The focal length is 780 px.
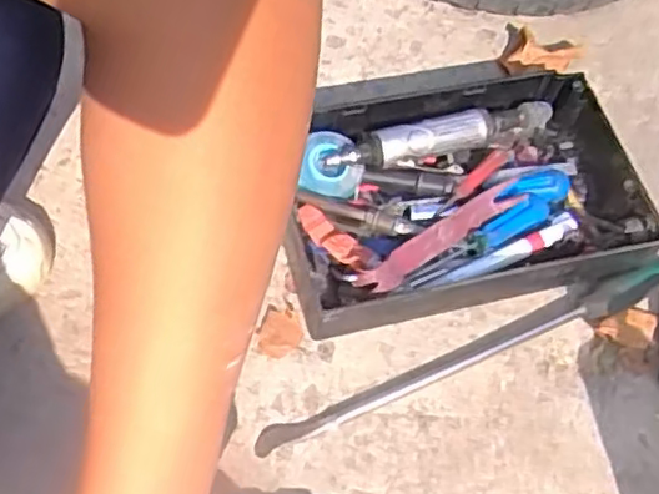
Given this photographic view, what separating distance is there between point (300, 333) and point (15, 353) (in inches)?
8.54

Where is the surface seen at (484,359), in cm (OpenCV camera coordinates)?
(12.2, 8.9, 62.1)

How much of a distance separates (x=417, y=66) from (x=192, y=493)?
55.4 centimetres

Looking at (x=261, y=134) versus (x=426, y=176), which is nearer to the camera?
(x=261, y=134)

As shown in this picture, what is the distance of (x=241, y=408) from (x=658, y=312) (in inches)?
13.51

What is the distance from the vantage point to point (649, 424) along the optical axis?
609 mm

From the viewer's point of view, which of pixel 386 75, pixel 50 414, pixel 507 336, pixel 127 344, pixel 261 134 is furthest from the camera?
pixel 386 75

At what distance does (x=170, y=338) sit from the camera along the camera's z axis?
0.873ft

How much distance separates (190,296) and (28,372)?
0.377 meters

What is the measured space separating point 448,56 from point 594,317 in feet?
0.949

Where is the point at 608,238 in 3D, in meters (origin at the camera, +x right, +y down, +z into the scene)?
(0.224, -0.007, 0.638)

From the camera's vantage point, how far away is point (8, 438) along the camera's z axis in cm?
55.9

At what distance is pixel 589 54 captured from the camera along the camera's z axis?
75.1 centimetres

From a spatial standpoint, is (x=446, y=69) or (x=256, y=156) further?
(x=446, y=69)

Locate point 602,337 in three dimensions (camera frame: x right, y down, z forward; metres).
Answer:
(0.218, 0.072, 0.634)

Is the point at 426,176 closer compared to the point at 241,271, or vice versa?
the point at 241,271

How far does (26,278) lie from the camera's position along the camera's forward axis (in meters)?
0.597

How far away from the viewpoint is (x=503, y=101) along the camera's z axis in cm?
67.7

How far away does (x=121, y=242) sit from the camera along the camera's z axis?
25.5 cm

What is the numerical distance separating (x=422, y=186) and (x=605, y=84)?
226mm

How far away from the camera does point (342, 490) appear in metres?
0.570

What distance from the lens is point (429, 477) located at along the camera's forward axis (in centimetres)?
58.0

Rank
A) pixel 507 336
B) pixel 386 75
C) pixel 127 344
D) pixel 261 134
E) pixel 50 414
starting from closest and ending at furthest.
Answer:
pixel 261 134 → pixel 127 344 → pixel 50 414 → pixel 507 336 → pixel 386 75
